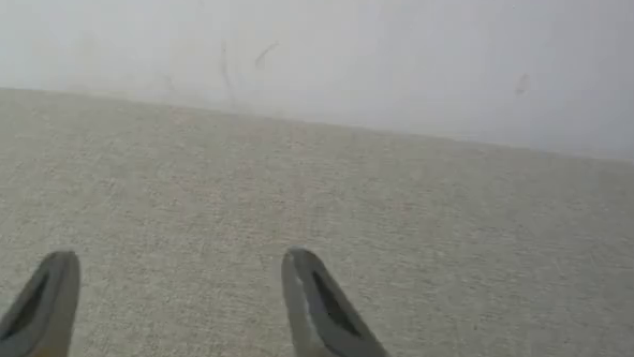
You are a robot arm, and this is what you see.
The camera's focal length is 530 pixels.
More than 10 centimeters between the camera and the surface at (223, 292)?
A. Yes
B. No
A
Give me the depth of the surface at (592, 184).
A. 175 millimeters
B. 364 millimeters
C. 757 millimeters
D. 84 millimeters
B
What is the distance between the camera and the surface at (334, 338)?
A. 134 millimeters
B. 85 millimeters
B
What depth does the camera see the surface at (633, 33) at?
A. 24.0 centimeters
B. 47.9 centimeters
B
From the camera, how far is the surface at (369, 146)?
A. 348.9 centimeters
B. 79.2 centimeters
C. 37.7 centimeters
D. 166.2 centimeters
C
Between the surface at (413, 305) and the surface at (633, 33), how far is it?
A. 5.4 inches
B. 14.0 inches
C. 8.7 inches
B
